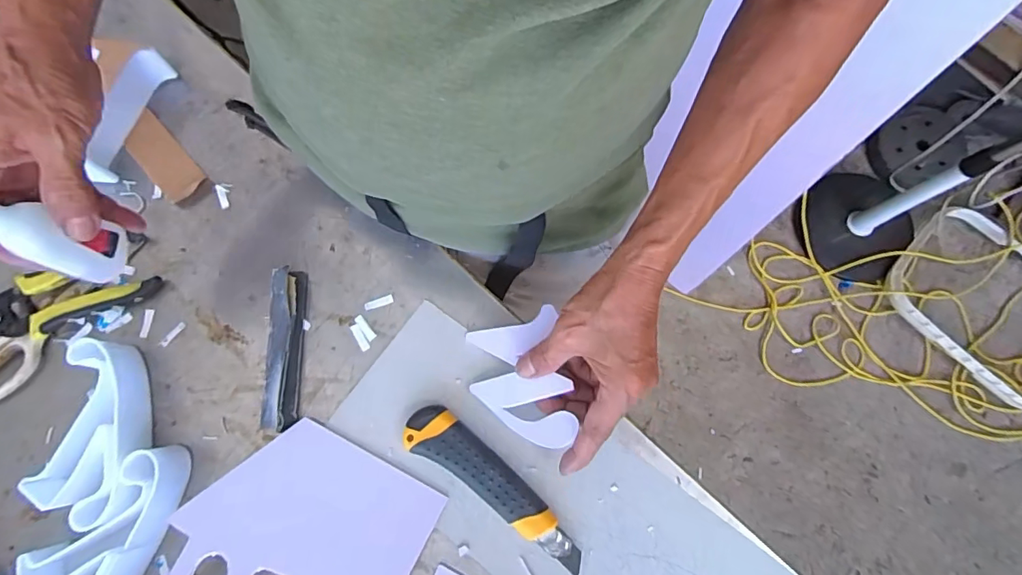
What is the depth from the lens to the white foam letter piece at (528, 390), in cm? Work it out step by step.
Opposite edges: (542, 306), (572, 444)
Physical size across the line of sight: about 11.2 cm
Apparent size = sqrt((572 - 542)^2 + (444 - 306)^2) = 141 px
Focal length: about 510 px
Depth = focal length * physical size / apparent size = 510 * 11.2 / 141 = 40.5 cm
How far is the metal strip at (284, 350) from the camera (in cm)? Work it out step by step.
Opposite edges: (291, 270), (278, 433)
Physical size across the line of sight: about 13.8 cm
Apparent size = sqrt((291 - 278)^2 + (433 - 270)^2) = 164 px
Depth = focal length * physical size / apparent size = 510 * 13.8 / 164 = 42.9 cm
